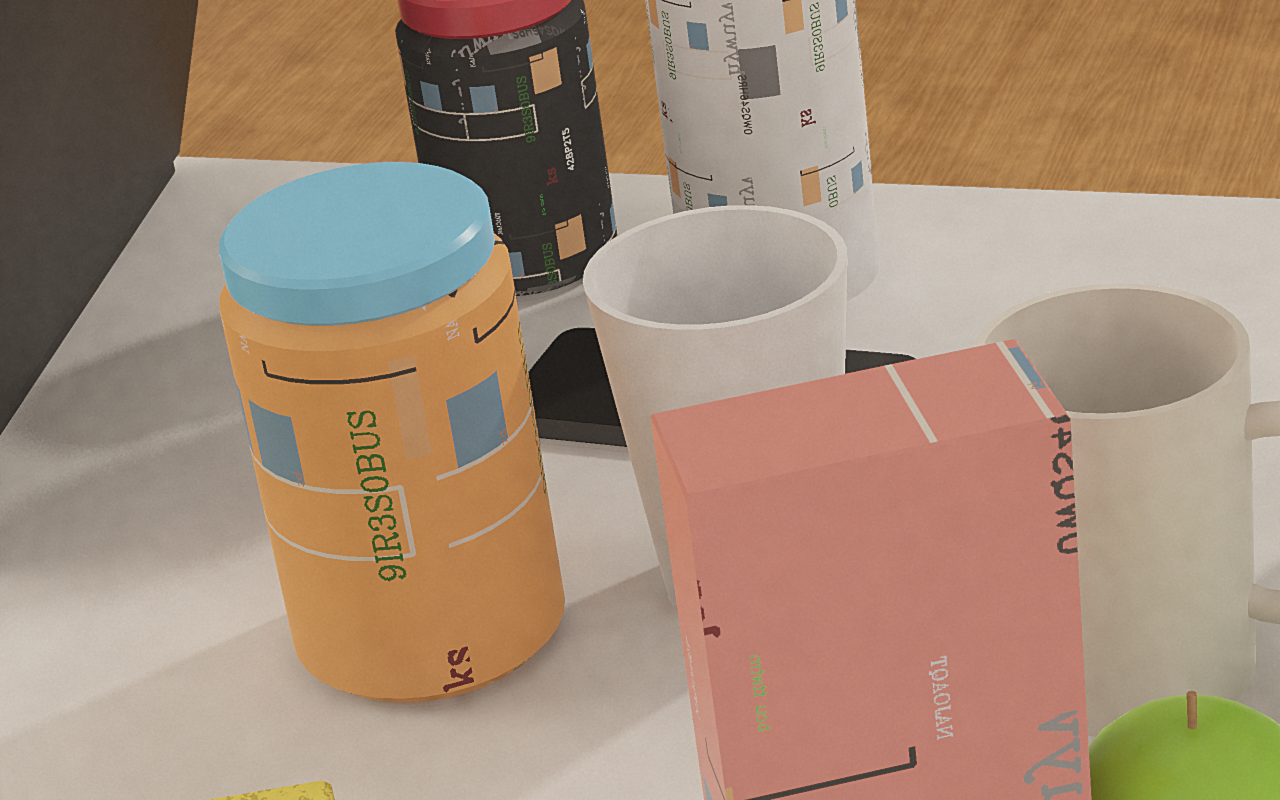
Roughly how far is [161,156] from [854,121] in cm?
32.8

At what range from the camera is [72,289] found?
3.642ft

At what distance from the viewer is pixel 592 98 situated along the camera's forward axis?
1.083m

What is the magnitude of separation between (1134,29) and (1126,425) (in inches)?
95.26

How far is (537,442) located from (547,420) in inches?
5.13

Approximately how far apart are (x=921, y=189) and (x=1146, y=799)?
0.472 m

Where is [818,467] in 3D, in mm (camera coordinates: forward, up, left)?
(637, -15, -40)

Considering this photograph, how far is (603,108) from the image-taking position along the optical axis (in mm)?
3103

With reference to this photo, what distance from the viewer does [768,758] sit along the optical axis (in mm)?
672

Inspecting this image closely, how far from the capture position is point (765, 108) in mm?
1017

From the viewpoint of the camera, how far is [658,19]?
1.021 metres

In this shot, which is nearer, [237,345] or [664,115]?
[237,345]

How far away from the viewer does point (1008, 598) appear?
66.4 cm

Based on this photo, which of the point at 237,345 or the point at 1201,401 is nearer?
the point at 1201,401

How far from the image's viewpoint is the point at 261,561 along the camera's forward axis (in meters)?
0.956

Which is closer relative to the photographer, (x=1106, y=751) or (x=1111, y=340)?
(x=1106, y=751)

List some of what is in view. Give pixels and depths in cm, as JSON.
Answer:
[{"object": "jar", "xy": [392, 429], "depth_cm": 82.0}]

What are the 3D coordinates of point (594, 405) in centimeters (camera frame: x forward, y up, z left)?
(100.4, -0.2, 1.6)
